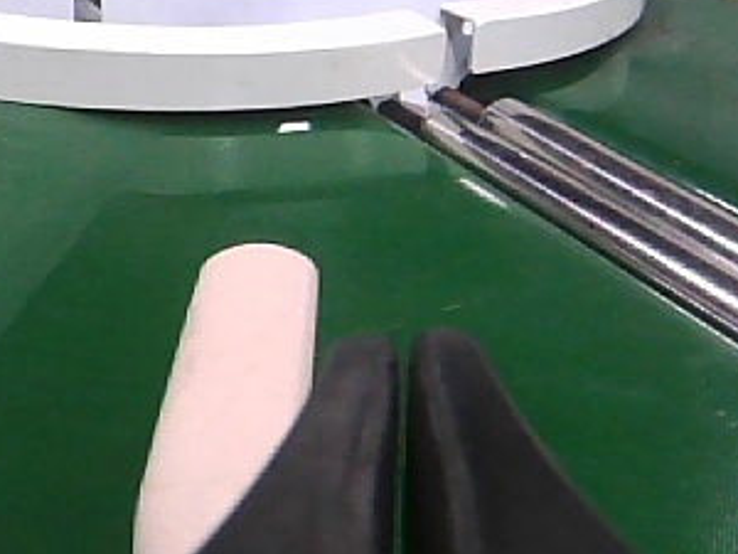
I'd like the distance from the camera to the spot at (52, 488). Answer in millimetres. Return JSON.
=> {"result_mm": 377}
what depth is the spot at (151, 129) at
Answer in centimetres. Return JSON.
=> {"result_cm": 60.1}
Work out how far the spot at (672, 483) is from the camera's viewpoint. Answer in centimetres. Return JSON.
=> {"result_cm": 39.8}
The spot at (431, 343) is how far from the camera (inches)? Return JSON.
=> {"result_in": 4.6}
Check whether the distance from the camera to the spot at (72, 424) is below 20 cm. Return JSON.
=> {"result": false}
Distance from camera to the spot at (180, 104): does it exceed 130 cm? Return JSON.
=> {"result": false}
